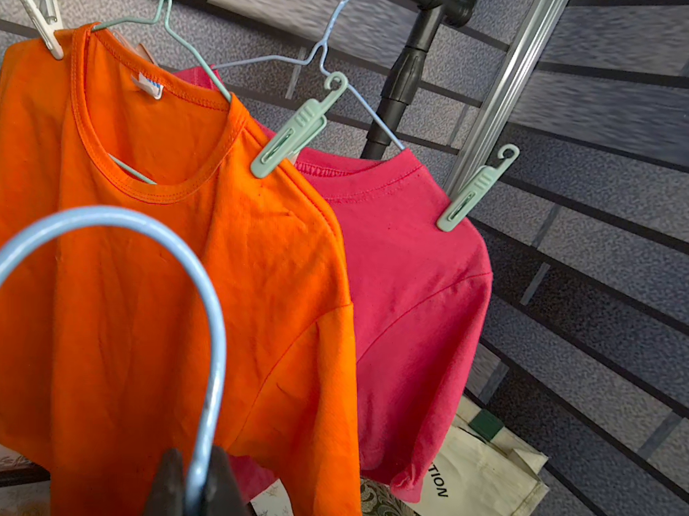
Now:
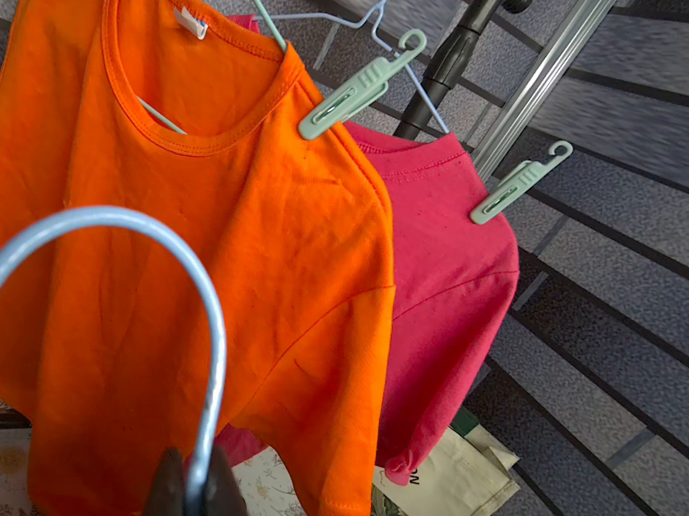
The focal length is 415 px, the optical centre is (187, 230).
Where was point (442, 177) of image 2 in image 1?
[405, 191]
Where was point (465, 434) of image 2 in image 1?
[489, 438]
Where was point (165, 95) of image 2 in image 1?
[135, 150]
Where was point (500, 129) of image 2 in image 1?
[481, 127]
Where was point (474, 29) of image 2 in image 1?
[420, 48]
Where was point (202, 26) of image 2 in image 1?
[157, 87]
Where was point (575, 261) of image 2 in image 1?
[574, 249]
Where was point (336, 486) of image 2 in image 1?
[324, 502]
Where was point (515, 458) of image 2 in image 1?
[543, 458]
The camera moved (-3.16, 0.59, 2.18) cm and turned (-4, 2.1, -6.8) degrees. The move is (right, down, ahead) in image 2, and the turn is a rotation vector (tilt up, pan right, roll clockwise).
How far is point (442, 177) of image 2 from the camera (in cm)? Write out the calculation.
Same point in image 1: (405, 191)
Lens distortion: small
With the camera's turn undone = (405, 191) rotated by (4, -2.1, 6.8) degrees = (392, 188)
Parallax in x = 392 − 442 = -50 px
Pixels from centre = 392 − 187 = 205 px
Depth = (focal length × move right − pixels from centre × move ahead) ÷ parallax = (415 × (-3.16) − 205 × 2.18) ÷ (-50) = (-1311.4 − 446.9) ÷ (-50) = -1758.3 ÷ (-50) = 35.2 cm
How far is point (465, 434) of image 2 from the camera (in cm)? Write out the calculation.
Same point in image 1: (489, 438)
Lens distortion: small, but non-square pixels can throw off triangulation
Estimated depth ≈ 65.7 cm
